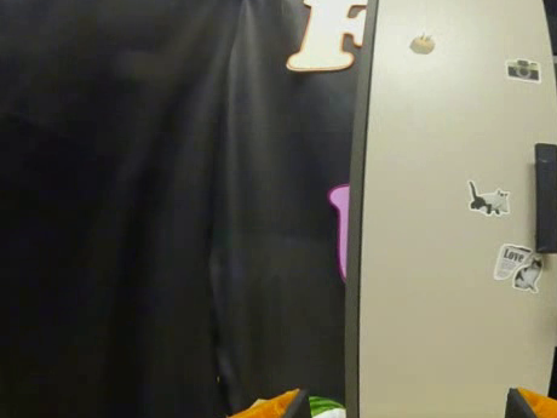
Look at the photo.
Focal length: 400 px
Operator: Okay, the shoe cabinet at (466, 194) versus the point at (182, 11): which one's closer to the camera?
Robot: The shoe cabinet at (466, 194)
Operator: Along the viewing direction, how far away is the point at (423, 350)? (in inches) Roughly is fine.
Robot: 16 in
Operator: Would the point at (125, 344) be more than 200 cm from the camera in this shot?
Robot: No
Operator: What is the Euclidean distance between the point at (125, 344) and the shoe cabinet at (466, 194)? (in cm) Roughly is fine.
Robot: 62 cm
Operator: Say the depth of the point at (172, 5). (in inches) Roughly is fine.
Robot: 27 in
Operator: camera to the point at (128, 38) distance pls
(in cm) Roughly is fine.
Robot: 59 cm
